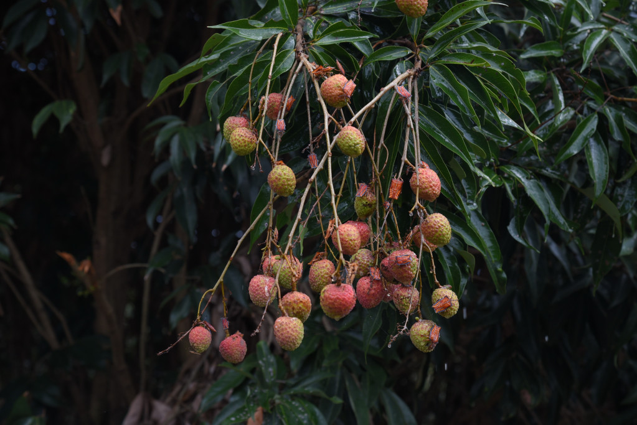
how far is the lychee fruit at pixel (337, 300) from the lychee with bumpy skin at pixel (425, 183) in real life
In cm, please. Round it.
13 cm.
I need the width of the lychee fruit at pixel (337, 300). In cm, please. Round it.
3 cm.
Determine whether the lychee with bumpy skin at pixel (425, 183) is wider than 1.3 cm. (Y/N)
Y.
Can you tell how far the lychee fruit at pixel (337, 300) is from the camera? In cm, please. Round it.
72 cm.
